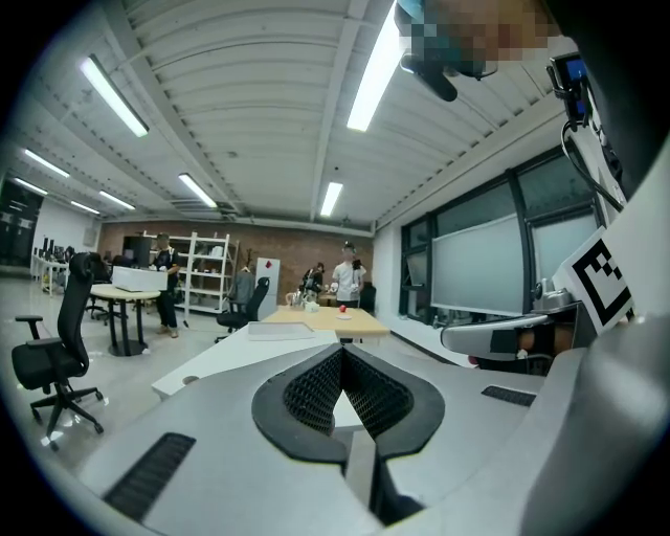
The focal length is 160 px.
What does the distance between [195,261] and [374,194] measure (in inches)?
169.74

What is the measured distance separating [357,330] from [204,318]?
3.512 m

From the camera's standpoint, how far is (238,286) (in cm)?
304.1

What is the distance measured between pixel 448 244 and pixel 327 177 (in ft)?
7.778

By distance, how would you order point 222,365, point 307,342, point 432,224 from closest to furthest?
point 222,365 → point 307,342 → point 432,224

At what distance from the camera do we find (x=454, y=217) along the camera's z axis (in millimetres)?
2323

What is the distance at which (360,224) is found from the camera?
4.416 metres

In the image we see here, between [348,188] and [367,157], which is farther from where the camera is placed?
[348,188]

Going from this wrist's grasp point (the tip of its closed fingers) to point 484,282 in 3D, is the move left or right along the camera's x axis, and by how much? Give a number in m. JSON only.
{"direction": "right", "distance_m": 2.010}

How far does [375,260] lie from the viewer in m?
4.249

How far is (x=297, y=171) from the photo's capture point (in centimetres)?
228.8

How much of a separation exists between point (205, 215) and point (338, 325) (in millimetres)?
4321

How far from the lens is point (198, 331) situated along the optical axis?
209.9 centimetres

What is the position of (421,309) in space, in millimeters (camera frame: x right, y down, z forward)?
(1641, 836, 2906)

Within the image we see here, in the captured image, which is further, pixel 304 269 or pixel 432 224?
pixel 304 269

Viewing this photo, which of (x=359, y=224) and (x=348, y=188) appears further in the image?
(x=359, y=224)

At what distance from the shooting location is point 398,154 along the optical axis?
1.782 metres

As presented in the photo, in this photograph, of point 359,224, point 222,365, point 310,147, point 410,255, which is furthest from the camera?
point 359,224

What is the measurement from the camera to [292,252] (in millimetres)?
3899

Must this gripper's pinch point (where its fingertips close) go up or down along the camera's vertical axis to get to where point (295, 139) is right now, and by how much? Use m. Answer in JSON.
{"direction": "up", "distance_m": 1.672}

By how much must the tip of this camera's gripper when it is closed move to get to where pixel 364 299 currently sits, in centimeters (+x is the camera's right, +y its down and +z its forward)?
(64.2, 76.5, 381.1)

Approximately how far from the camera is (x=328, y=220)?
4.198 m

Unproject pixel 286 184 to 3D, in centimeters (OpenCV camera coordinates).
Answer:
(-98.3, -154.8, 268.2)

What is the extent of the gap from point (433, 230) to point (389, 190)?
1148 millimetres

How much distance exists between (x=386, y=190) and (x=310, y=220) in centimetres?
198.0

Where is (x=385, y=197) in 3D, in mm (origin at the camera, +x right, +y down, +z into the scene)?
(924, -1394, 2923)

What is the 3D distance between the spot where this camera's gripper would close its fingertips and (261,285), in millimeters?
2355
